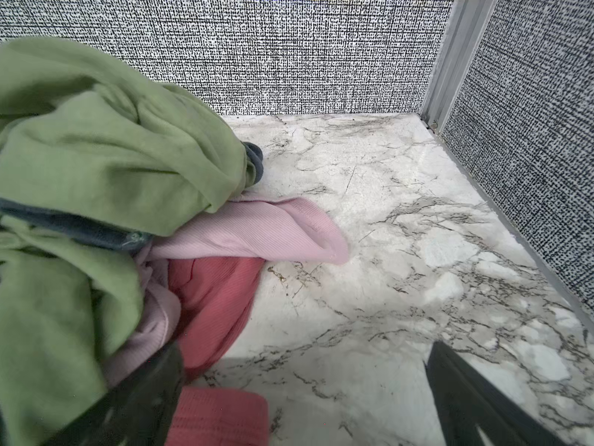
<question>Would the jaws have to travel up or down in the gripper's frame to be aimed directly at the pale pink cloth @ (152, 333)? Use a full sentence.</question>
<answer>To aim directly at the pale pink cloth @ (152, 333), the end effector must shift, in its own frame, down.</answer>
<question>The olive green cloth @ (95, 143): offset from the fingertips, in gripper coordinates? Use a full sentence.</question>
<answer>In the end effector's own frame, reaching the olive green cloth @ (95, 143) takes a move of 8.4 centimeters to the left, 6.6 centimeters up and 4.2 centimeters forward.</answer>
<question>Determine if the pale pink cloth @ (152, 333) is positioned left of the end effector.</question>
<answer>yes</answer>
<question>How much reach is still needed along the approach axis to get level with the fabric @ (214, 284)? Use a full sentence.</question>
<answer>The forward distance from the fingertips along the gripper's pointing direction to the fabric @ (214, 284) is 7.6 centimeters.</answer>
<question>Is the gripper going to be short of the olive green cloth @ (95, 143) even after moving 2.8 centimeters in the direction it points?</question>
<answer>yes</answer>
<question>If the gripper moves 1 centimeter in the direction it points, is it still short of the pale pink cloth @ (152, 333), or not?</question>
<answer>yes</answer>
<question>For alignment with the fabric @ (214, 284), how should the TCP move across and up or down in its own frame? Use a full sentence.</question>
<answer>The in-plane displacement from the gripper axis to the fabric @ (214, 284) amounts to 6.4 centimeters to the left and 3.3 centimeters down.</answer>
